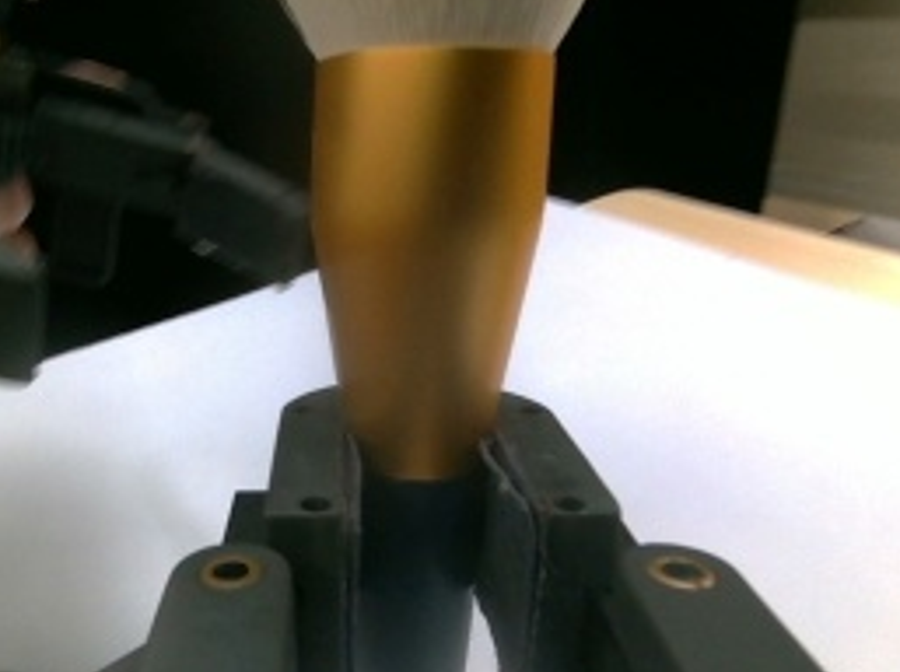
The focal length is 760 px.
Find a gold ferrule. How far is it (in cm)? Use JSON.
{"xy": [432, 113], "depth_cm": 7.2}
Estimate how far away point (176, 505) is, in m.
0.34
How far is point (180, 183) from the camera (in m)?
0.20
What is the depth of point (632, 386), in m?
0.35
